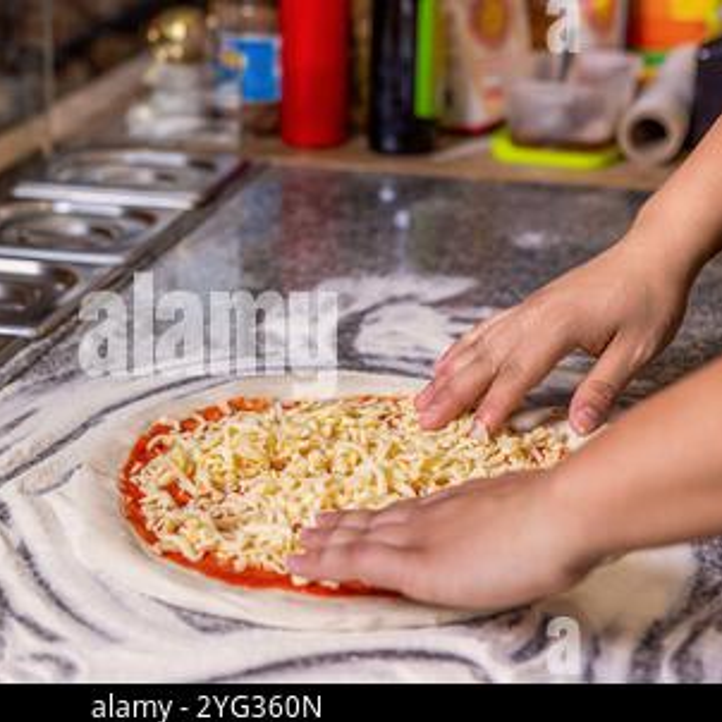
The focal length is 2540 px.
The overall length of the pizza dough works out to 0.29m.
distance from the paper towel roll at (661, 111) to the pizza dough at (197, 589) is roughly 0.87m
